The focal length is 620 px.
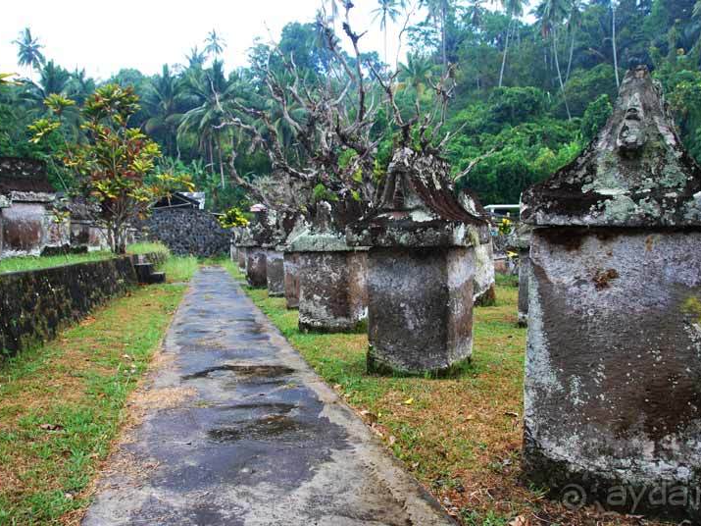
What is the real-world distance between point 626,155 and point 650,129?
16 centimetres

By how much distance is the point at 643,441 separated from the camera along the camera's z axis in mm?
2875

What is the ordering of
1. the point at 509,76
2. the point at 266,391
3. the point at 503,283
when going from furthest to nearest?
the point at 509,76 > the point at 503,283 > the point at 266,391

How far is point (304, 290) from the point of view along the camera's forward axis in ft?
28.6

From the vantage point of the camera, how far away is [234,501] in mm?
3004

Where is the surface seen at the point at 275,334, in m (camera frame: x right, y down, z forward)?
(-1.05, 0.99, 8.56)

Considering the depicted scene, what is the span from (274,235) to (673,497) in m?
13.0

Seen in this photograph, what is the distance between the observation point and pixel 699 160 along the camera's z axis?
88.4ft

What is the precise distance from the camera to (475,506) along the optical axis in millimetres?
2989

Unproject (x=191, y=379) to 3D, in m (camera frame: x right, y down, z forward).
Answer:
(-1.47, 1.08, 5.71)

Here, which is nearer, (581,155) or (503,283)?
(581,155)

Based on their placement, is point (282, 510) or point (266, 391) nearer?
point (282, 510)

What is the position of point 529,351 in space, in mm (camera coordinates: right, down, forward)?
(912, 451, 3147)

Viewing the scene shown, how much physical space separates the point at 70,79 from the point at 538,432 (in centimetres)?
5310

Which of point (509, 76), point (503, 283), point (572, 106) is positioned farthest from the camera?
point (509, 76)

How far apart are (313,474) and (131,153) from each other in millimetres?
13020

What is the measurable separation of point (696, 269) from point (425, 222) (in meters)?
2.79

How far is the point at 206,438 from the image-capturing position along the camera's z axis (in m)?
3.96

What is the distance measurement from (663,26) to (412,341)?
48173 mm

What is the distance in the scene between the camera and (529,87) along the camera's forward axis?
123ft

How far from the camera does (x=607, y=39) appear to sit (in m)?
48.1

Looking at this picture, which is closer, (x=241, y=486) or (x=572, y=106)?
(x=241, y=486)

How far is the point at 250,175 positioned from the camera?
48.1 metres
